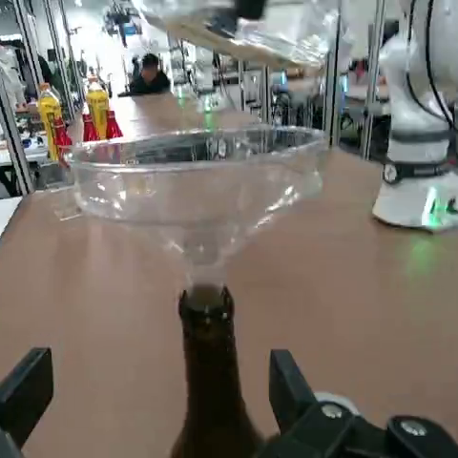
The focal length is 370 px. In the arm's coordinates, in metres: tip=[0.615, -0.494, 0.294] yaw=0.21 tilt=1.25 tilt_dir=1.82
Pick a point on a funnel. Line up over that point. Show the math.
Funnel: pixel (197, 187)
Spot straight below the gripper: below the image
Gap right in the image ≈ 0.022 m
Gap up in the image ≈ 0.018 m
Image right, in the arm's axes = (cos(yaw), sin(yaw)) = (cos(0.21), sin(0.21)) = (0.978, 0.208)
Image up, in the arm's axes = (-sin(yaw), cos(yaw)) = (-0.208, 0.978)
Move = gap right · image right + gap up · image up = 0.022 · (0.978, 0.208) + 0.018 · (-0.208, 0.978) = (0.018, 0.022) m
Target = tip + move = (0.615, -0.494) + (0.018, 0.022) = (0.633, -0.472) m
Distance to move = √(0.018² + 0.022²) = 0.028 m
Lined up already (within 0.02 m)? 0.028 ≥ 0.02, so no
